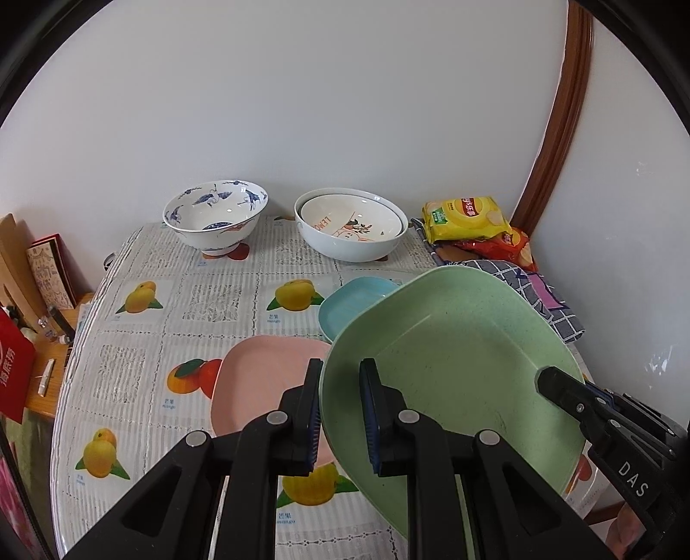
what depth is pixel 311,459 at
Report lengths in centimetres.
6.9

Work out whether pixel 405,382 or pixel 296,356 is the more distant one.
pixel 296,356

dist pixel 296,356 to pixel 348,221? Report lengths in centimetres.
31.5

Of pixel 158,396 and pixel 448,336, which one is farther from the camera?
pixel 158,396

